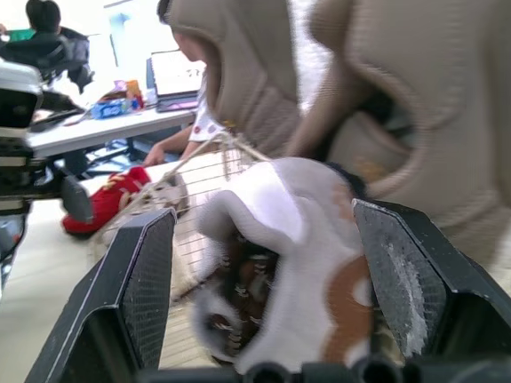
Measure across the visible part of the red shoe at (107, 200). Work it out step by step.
True span ≈ 16.0 cm
Opposite edges: (70, 234), (143, 168)
Span in the image = sqrt((143 - 70)^2 + (234 - 168)^2) = 98 px
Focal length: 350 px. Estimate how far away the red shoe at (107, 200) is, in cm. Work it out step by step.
Distance from the camera = focal length * true span / span in the image = 350 * 16.0 / 98 = 57.1 cm
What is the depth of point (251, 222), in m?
0.109
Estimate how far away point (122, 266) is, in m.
0.070
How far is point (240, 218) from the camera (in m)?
0.110
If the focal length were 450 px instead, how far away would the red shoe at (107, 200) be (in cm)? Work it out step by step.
Distance from the camera = focal length * true span / span in the image = 450 * 16.0 / 98 = 73.5 cm
